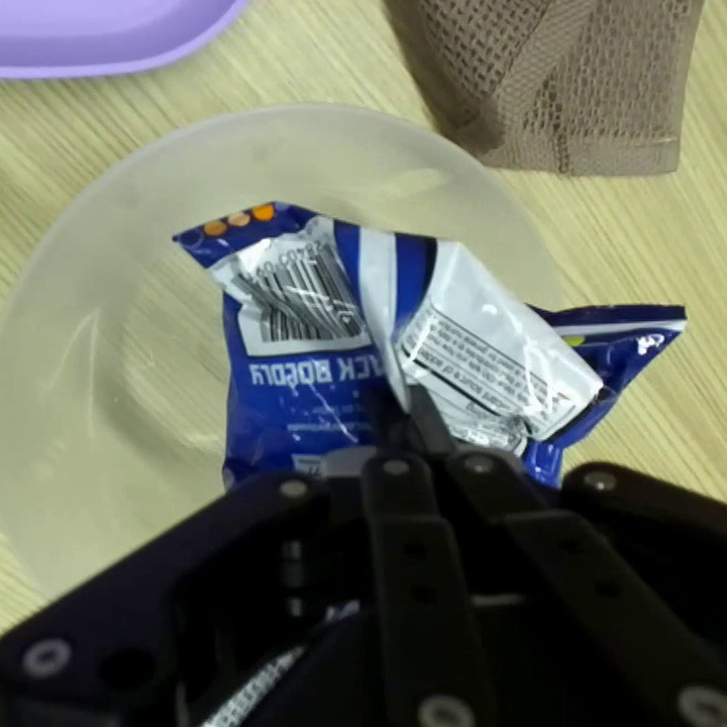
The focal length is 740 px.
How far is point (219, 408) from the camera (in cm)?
33.1
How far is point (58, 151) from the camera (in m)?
0.281
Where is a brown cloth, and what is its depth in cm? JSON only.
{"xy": [544, 67], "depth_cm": 28.3}
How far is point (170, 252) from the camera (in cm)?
30.3
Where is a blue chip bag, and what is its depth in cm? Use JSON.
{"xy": [365, 306], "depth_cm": 16.6}
